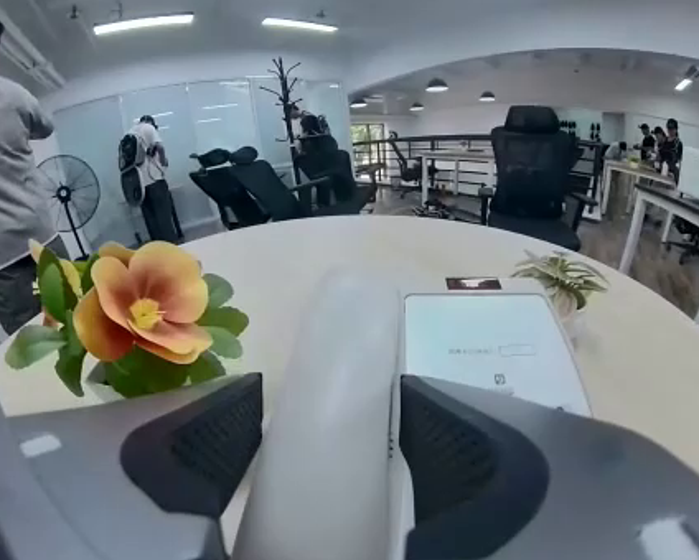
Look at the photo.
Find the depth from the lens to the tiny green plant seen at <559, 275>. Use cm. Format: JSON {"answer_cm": 18.0}
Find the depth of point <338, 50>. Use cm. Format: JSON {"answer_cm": 389.4}
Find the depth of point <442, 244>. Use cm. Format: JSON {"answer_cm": 42.9}
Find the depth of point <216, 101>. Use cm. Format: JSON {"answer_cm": 313.6}
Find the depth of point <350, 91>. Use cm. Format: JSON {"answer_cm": 439.5}
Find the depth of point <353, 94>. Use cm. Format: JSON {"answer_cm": 453.5}
